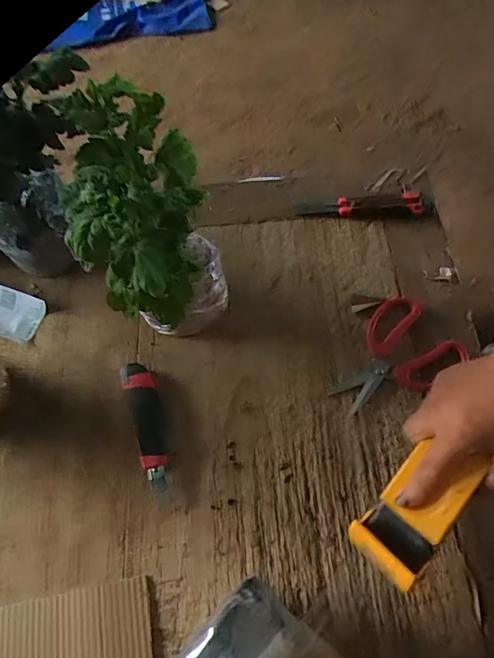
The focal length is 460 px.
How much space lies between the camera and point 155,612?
49.7cm

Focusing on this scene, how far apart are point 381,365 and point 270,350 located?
0.15 m

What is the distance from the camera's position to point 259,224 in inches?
28.12

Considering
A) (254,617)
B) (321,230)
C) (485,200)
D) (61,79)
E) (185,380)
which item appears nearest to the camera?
(254,617)

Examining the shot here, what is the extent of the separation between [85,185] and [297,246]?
0.37 metres

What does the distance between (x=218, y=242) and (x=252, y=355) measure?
191 millimetres

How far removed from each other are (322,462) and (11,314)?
46.7 cm

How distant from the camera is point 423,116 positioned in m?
1.92

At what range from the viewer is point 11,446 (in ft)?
1.87

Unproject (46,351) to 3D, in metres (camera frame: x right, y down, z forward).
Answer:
(-0.272, 0.031, 0.625)

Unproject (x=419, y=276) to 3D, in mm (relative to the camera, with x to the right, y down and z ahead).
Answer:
(246, -75, 658)

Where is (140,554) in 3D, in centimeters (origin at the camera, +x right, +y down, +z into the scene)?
(-11.9, 25.3, 51.8)

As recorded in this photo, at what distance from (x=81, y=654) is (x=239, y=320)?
42.0 centimetres

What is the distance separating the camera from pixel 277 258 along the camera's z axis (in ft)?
2.27

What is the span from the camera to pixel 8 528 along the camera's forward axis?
0.53m

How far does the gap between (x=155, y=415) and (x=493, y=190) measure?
160.2 centimetres

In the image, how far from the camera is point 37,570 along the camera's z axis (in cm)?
51.1

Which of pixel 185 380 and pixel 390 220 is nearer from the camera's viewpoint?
pixel 185 380

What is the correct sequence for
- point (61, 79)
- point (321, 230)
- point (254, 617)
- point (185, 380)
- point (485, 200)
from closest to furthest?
point (254, 617) < point (61, 79) < point (185, 380) < point (321, 230) < point (485, 200)

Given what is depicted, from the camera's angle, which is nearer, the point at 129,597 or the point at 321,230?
the point at 129,597

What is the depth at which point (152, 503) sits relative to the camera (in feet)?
1.76

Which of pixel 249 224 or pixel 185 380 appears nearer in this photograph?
pixel 185 380

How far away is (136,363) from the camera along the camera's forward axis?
0.60m
